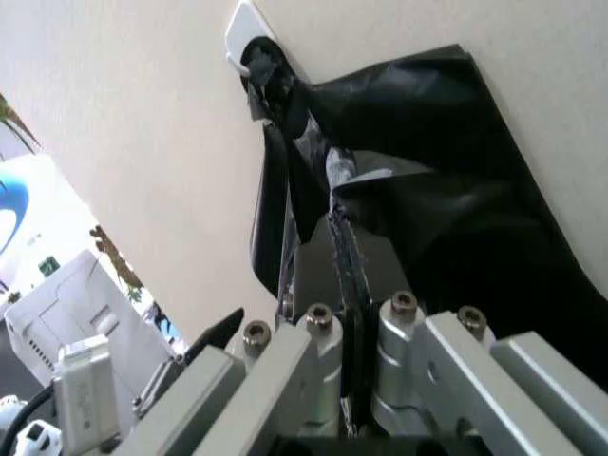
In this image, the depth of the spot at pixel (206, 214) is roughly 481 millimetres.
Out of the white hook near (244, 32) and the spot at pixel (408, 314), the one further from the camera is the white hook near (244, 32).
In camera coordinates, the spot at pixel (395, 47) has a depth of 259 millimetres.
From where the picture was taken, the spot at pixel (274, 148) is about 330 millimetres away.
